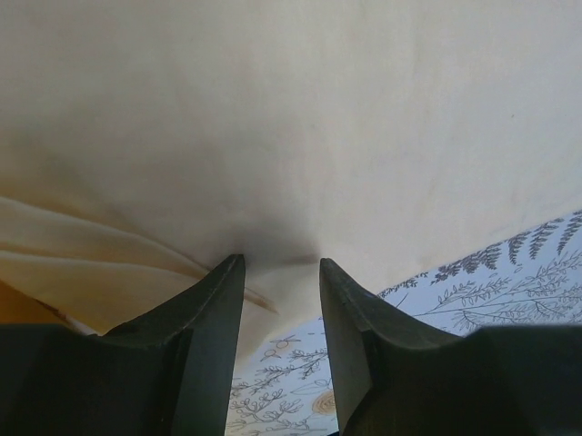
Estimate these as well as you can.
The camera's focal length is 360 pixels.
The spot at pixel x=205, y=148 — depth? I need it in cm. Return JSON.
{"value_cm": 11.7}
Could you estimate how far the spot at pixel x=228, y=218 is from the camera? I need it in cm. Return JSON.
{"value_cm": 13.5}
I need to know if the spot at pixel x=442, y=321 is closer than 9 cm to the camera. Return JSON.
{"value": false}
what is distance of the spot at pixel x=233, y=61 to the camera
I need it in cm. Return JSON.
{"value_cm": 10.2}
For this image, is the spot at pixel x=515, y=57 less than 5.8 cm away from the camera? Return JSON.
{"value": false}
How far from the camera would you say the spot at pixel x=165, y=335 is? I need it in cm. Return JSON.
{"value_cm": 6.9}
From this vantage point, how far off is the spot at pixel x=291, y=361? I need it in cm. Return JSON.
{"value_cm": 20.7}
